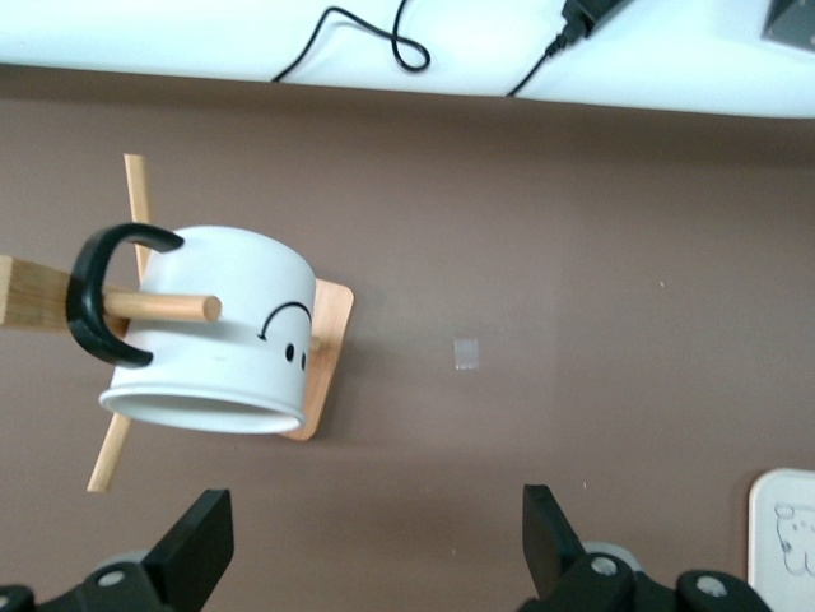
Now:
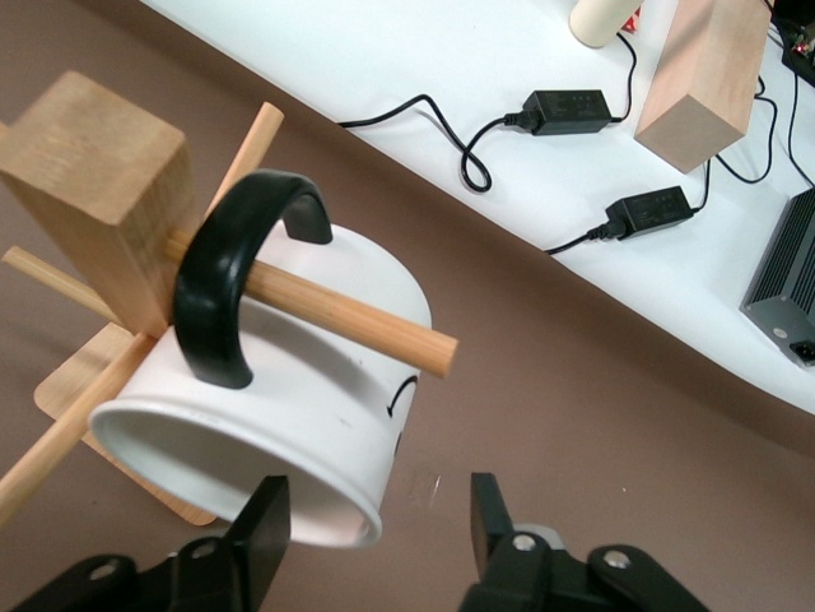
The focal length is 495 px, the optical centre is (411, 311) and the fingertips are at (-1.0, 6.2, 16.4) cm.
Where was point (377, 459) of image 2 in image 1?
[260, 371]
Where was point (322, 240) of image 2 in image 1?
[177, 245]
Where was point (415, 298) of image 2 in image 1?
[260, 253]
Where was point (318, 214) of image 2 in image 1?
[151, 233]
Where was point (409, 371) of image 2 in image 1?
[275, 303]
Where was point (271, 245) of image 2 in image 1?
[151, 265]
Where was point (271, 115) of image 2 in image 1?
[132, 161]
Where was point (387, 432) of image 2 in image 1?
[264, 351]
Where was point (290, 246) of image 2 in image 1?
[162, 259]
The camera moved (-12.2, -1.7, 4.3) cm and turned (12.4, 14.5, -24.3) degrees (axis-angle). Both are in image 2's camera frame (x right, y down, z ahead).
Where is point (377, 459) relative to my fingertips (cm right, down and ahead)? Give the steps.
In image 1: (260, 371)
Lens distortion: small
Without the rotation = (260, 371) rotated by (-12.4, -14.5, 24.3) degrees = (63, 386)
Shift in x = 63 − 377 = -314 px
Pixels from centre = 63 − 411 = -348 px
Depth = (focal length × move right − pixels from centre × move ahead) ÷ shift = (495 × (-12.2) − (-348) × 4.3) ÷ (-314) = (-6039 − (-1496.4)) ÷ (-314) = -4542.6 ÷ (-314) = 14.5 cm
Right of the camera = (x − centre x) × depth ÷ focal length = (377 − 411) × 14.5 ÷ 495 = -1.0 cm
Down from the camera = (y − centre y) × depth ÷ focal length = (459 − 311) × 14.5 ÷ 495 = 4.3 cm
From the fingertips = (right, down, depth) − fingertips = (-1.0, 4.3, 14.5) − (-1.0, 6.2, 16.4) = (0.0, -1.9, -1.9) cm
Is that point where the fingertips would close? no
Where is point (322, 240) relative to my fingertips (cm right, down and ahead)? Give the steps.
In image 1: (177, 245)
Lens distortion: small
Without the rotation = (177, 245) rotated by (-12.4, -14.5, 24.3) degrees = (47, 217)
Shift in x = 47 − 322 = -275 px
Pixels from centre = 47 − 411 = -364 px
Depth = (focal length × move right − pixels from centre × move ahead) ÷ shift = (495 × (-12.2) − (-364) × 4.3) ÷ (-275) = (-6039 − (-1565.2)) ÷ (-275) = -4473.8 ÷ (-275) = 16.3 cm
Right of the camera = (x − centre x) × depth ÷ focal length = (322 − 411) × 16.3 ÷ 495 = -2.9 cm
Down from the camera = (y − centre y) × depth ÷ focal length = (240 − 311) × 16.3 ÷ 495 = -2.3 cm
From the fingertips = (right, down, depth) − fingertips = (-2.9, -2.3, 16.3) − (-1.0, 6.2, 16.4) = (-1.9, -8.5, -0.1) cm
Is that point where the fingertips would close? no
